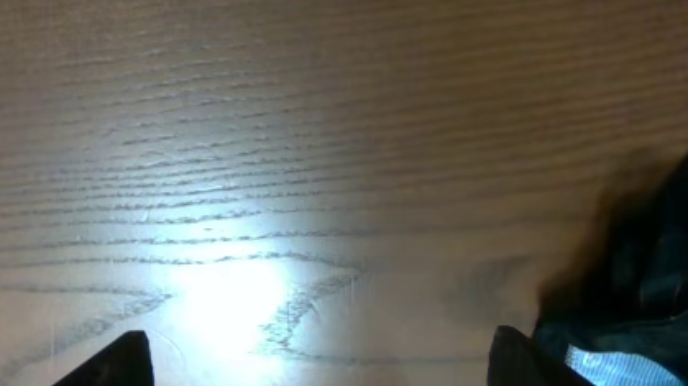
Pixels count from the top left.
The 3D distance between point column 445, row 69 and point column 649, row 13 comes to 0.082 meters.
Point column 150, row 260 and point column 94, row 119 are 0.065 meters apart.
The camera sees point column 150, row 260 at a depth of 0.230 meters.
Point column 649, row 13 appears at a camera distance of 0.211 meters.
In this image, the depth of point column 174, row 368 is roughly 0.251 meters.
